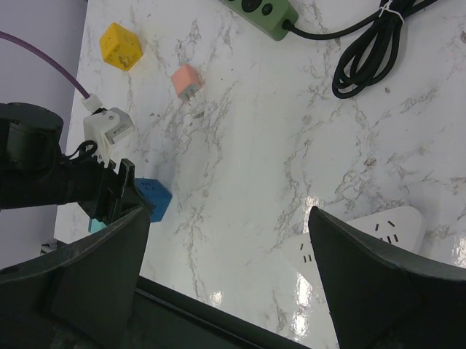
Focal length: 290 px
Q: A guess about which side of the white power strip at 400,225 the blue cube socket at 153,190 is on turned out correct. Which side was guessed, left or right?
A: left
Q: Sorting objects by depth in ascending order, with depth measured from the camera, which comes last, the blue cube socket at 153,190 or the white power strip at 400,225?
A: the blue cube socket
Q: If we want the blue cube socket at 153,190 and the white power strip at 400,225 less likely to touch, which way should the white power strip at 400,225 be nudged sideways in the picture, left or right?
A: right
